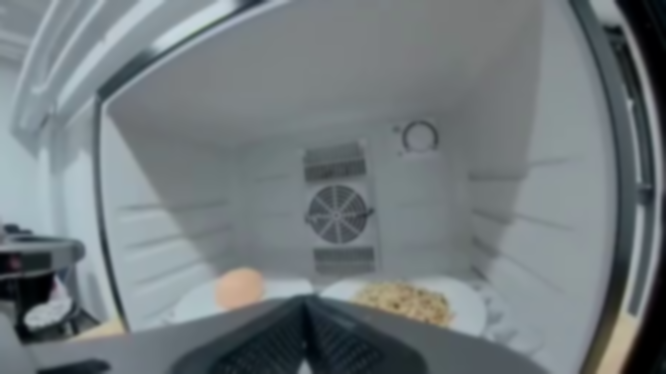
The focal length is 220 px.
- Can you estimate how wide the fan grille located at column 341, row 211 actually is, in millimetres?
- About 80 mm
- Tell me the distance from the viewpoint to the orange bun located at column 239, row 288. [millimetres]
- About 220 mm
